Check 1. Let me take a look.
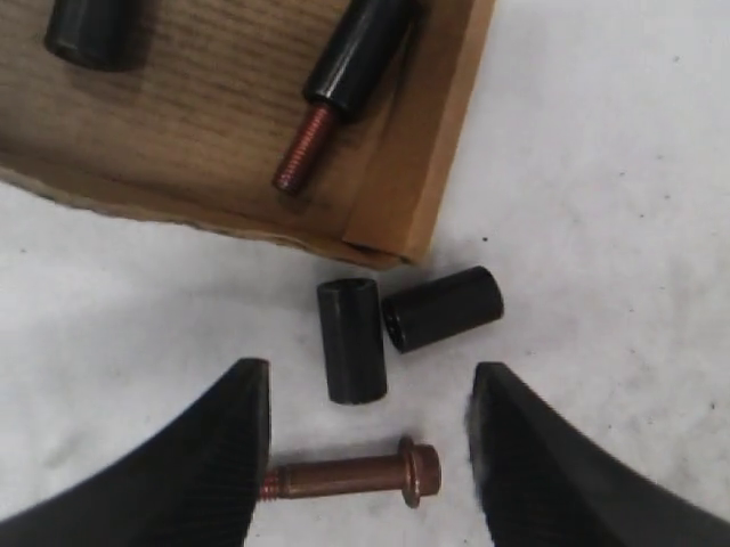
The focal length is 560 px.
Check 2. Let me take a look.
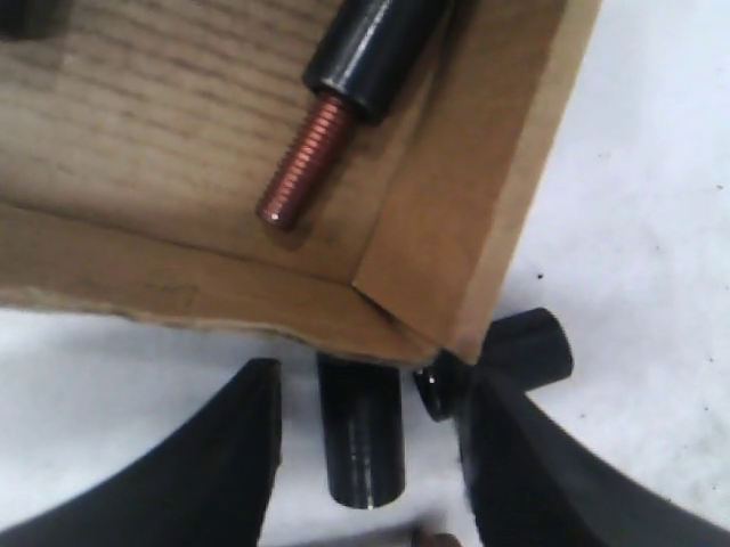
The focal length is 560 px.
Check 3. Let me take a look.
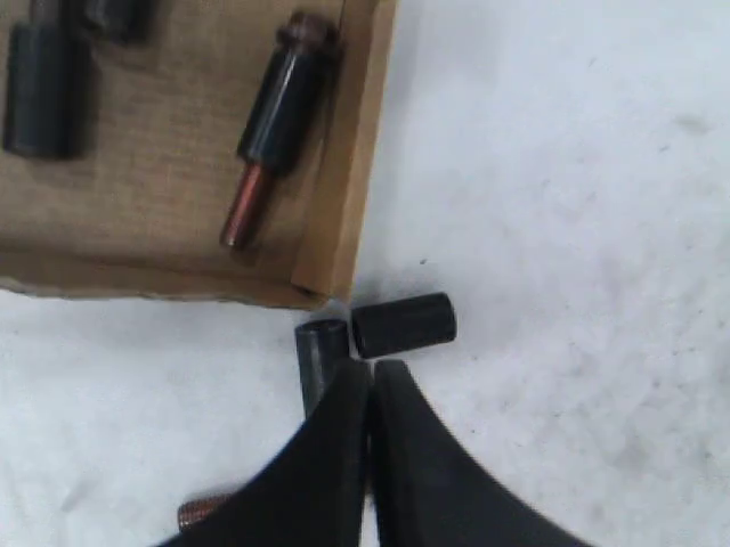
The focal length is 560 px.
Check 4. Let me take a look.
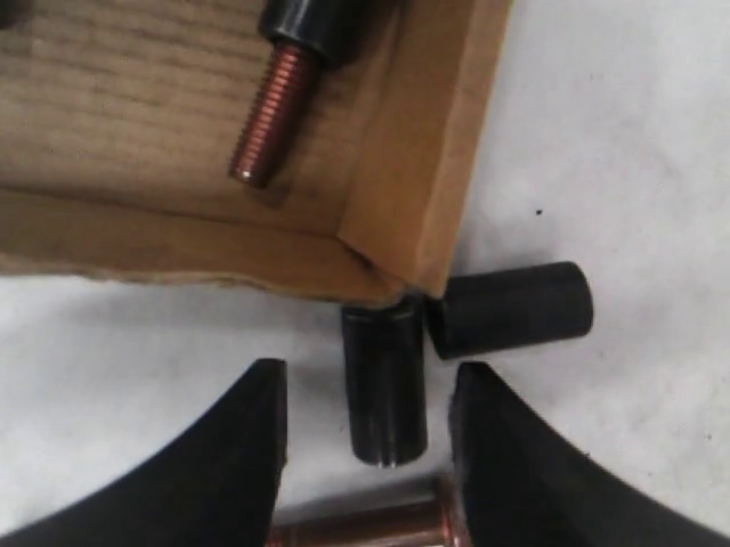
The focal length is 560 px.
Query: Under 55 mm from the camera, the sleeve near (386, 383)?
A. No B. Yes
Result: A
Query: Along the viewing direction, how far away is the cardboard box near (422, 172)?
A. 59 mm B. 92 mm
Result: B
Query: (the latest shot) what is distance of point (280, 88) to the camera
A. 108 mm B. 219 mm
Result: A
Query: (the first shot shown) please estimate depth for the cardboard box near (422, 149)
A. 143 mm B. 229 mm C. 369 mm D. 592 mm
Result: A
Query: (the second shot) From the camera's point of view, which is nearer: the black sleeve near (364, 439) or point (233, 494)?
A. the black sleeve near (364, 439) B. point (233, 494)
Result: B
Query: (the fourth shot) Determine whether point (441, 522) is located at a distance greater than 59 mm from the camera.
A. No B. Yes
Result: B
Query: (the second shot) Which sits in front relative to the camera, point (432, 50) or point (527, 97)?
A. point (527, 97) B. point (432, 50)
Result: A
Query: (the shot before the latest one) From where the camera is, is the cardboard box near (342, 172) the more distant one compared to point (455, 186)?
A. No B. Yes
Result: A
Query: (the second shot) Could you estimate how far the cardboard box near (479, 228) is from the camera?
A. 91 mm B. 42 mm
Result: A
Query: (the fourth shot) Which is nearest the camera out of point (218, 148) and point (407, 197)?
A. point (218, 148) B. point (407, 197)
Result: B
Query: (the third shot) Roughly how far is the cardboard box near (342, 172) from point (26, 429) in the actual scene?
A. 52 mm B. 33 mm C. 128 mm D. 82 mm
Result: C
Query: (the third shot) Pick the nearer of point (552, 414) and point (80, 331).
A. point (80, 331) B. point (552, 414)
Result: A
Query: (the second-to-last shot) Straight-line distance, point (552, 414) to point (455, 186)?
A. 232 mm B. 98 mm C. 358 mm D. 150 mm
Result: B
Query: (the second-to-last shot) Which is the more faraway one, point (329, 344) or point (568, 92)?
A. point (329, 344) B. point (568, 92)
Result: B
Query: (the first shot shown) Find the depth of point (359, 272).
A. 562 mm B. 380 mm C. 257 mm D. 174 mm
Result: D
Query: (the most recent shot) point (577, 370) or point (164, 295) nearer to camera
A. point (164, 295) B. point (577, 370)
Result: A
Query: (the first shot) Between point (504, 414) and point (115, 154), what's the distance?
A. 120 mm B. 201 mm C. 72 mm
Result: A
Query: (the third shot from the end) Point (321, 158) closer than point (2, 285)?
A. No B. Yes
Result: A
